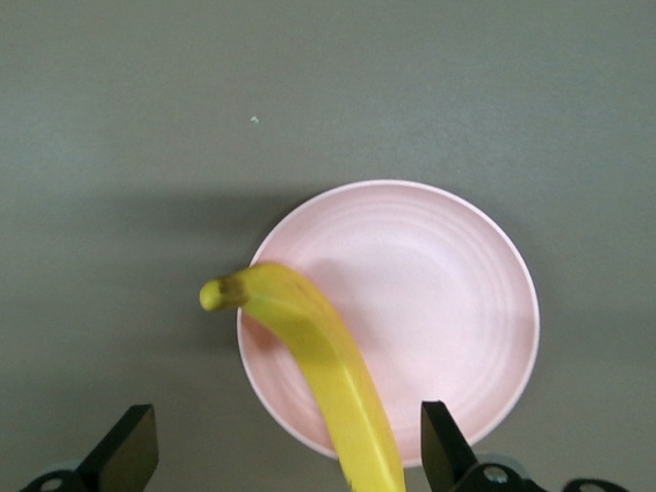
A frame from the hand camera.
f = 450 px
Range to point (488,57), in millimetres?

285

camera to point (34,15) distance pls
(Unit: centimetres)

30.0

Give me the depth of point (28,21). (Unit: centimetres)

30.1

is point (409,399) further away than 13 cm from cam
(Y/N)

Y

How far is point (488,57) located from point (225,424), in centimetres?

31.5

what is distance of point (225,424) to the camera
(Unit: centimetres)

33.7

